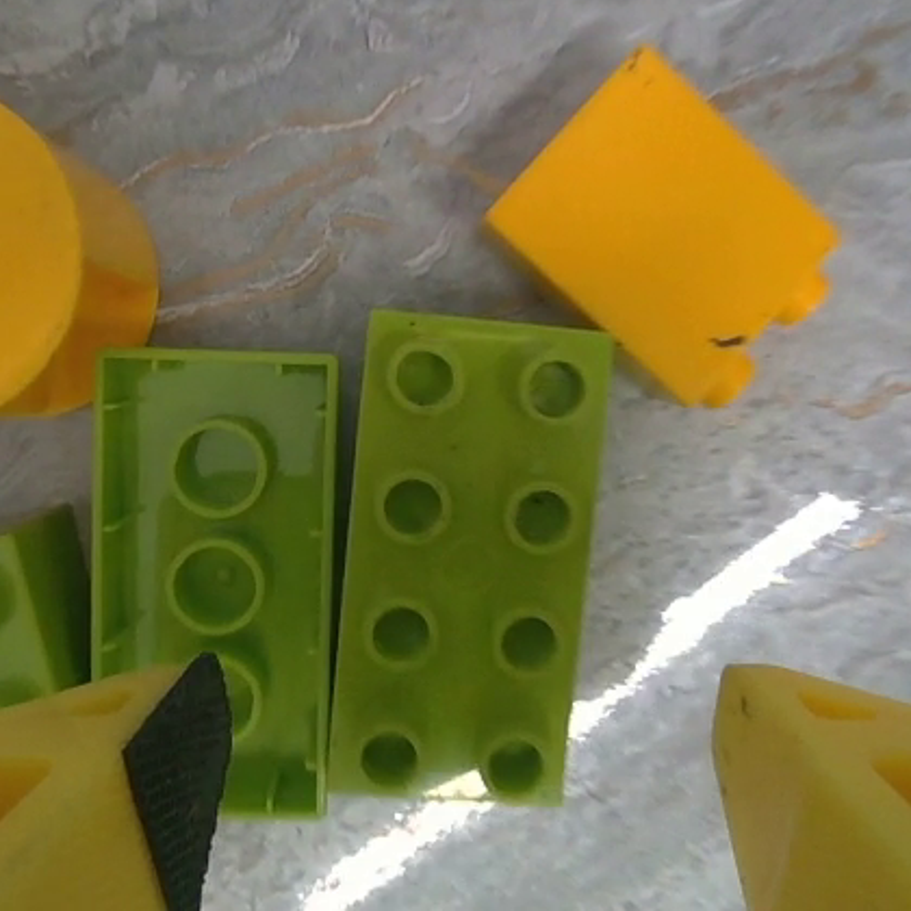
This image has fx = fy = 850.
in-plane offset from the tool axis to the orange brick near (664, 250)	2.6 centimeters right, then 4.0 centimeters up
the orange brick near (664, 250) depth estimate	11.3 centimeters
